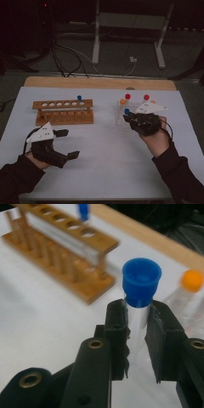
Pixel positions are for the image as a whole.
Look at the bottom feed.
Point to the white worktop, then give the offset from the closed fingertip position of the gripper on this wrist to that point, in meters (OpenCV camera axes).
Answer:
(2,332), offset (-0.153, 0.029, 0.151)

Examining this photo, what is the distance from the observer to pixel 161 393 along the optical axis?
212 millimetres

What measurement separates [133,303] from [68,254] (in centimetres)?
20.7

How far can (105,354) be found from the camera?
0.212 feet

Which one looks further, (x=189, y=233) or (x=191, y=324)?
(x=189, y=233)

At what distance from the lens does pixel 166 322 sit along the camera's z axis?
0.076m

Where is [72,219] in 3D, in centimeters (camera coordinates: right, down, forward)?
(-4.4, -13.2, 28.5)

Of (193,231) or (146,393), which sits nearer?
(146,393)

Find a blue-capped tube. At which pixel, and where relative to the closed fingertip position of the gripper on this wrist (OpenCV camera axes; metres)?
(141, 289), offset (-0.004, -0.013, -0.043)

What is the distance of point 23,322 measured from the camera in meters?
0.272

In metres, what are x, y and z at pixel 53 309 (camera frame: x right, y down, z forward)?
(-0.072, 0.006, 0.287)

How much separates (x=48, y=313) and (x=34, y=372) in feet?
0.752

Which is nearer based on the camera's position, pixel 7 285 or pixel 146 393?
pixel 146 393

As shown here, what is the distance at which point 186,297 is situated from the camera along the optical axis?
175 mm

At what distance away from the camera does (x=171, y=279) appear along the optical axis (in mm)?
337

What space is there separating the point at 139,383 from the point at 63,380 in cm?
17.9

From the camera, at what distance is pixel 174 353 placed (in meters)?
0.074

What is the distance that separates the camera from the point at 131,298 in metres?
0.075
